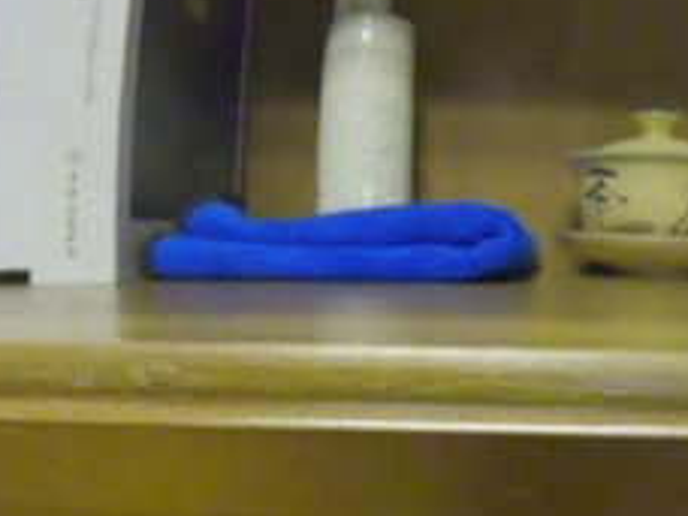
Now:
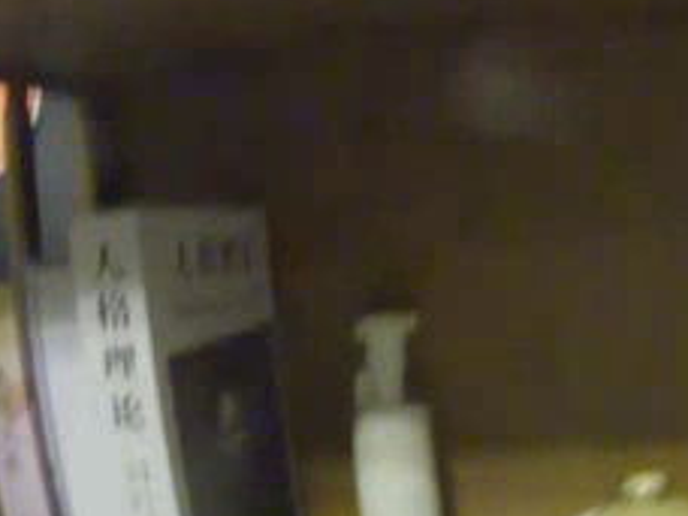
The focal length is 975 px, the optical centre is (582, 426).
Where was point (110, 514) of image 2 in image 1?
[41, 12]
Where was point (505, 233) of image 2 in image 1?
out of view
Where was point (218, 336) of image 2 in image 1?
out of view
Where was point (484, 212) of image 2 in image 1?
out of view
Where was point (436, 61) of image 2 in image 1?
out of view
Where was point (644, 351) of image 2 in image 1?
[654, 15]
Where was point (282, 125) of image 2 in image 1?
out of view
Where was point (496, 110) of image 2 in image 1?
out of view
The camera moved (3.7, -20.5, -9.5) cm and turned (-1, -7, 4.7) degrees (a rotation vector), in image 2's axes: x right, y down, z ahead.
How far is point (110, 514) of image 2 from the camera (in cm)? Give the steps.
In image 1: (41, 12)
Lens distortion: too large to triangulate
Depth ≈ 39.9 cm
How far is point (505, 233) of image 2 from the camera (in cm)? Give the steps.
In image 1: out of view, so can't triangulate
Depth ≈ 52.5 cm
